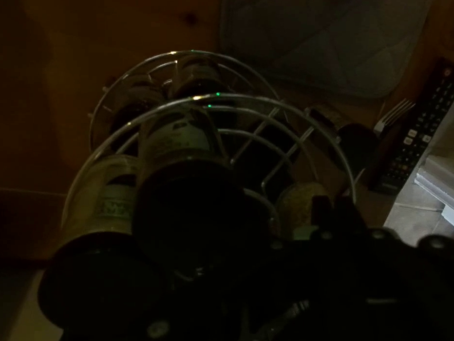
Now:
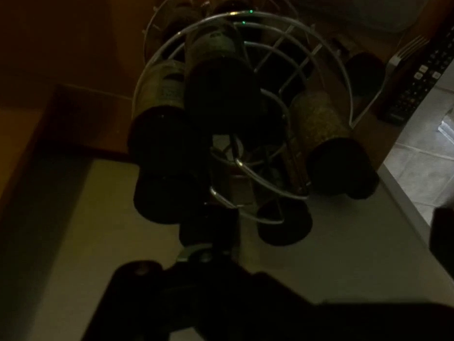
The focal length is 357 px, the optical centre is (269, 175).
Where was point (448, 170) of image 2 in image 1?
[430, 220]
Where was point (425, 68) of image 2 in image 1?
[415, 132]
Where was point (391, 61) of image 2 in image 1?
[376, 128]
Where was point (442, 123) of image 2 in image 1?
[417, 175]
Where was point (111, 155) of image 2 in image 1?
hidden
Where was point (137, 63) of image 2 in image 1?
[85, 155]
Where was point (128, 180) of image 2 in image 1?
hidden
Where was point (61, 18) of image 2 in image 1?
out of view
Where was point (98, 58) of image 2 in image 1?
[35, 154]
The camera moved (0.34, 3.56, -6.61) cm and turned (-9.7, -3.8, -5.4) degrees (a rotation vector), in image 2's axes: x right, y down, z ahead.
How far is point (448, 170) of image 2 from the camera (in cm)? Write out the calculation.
Same point in image 1: (430, 220)
Lens distortion: small
Corrected for the turn = (430, 220) rotated by (9.7, 3.8, 5.4) degrees = (455, 176)
Disparity in x = 455 - 448 = 7 px, too small to triangulate
Depth by eye: about 185.8 cm
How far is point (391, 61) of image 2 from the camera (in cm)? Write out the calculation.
Same point in image 1: (376, 128)
Lens distortion: small
Corrected for the turn = (376, 128) rotated by (9.7, 3.8, 5.4) degrees = (414, 75)
Disparity in x = 414 - 391 = 23 px
Pixels from centre = 414 - 269 = 145 px
Depth = (focal length * move right - pixels from centre * move ahead) / disparity = (357 * 0.34 - 145 * (-6.61)) / 23 = (121.38 - (-958.45)) / 23 = 1079.83 / 23 = 46.9 cm
